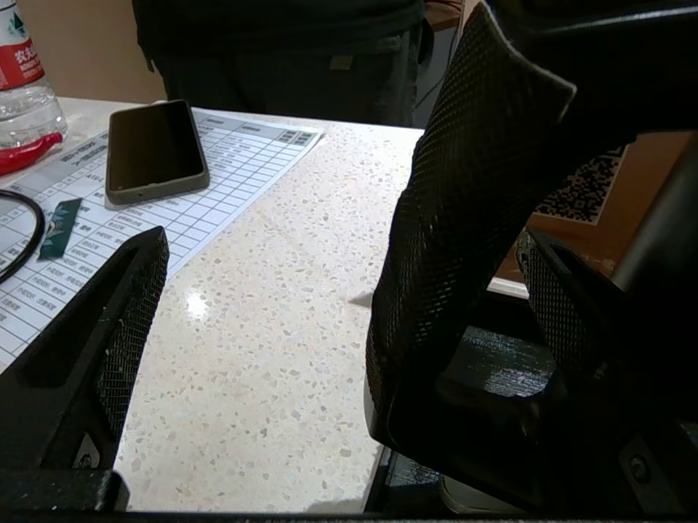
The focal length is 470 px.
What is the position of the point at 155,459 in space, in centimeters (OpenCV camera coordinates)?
(-8.6, 8.8, 20.1)

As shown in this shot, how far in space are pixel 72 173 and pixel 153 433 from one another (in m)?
0.274

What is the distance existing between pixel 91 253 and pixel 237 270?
0.104 meters

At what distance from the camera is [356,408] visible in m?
0.224

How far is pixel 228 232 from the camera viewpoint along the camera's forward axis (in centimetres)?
32.3

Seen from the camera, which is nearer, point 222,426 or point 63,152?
point 222,426

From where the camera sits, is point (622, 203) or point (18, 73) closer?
point (622, 203)

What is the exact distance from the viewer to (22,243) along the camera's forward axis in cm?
31.4

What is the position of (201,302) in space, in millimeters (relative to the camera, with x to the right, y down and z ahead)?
(-87, 25, 273)

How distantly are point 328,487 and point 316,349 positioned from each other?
7.3cm

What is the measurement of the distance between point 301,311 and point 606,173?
166 mm

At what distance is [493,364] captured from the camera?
0.790 ft

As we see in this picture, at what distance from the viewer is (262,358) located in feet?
0.801

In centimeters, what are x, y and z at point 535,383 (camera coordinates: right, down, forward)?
(8.8, 5.8, 23.2)

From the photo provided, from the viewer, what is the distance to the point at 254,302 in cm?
27.4

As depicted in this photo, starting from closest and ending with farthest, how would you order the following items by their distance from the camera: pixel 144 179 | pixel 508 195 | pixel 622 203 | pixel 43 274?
pixel 508 195
pixel 622 203
pixel 43 274
pixel 144 179

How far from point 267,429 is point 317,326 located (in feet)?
0.216

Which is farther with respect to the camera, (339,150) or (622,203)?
(339,150)

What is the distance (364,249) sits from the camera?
31.1 centimetres

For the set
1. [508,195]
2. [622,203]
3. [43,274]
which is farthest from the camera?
[43,274]

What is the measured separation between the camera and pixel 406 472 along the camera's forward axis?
0.197 metres

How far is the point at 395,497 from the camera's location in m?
0.188

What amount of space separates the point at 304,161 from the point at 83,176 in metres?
0.186
